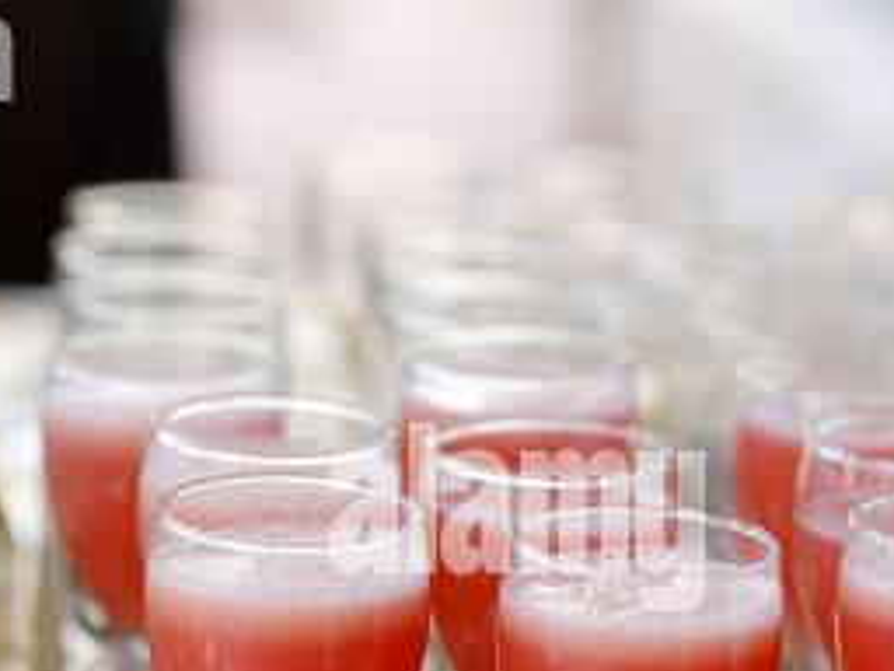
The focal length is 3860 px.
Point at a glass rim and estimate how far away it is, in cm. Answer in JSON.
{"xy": [288, 546], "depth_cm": 95.3}
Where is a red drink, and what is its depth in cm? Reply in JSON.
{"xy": [284, 644], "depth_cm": 95.5}
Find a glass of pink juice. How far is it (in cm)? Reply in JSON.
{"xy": [825, 532], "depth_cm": 106.6}
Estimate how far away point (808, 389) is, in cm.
117.3
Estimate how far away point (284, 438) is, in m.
1.089
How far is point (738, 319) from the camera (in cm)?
130.7
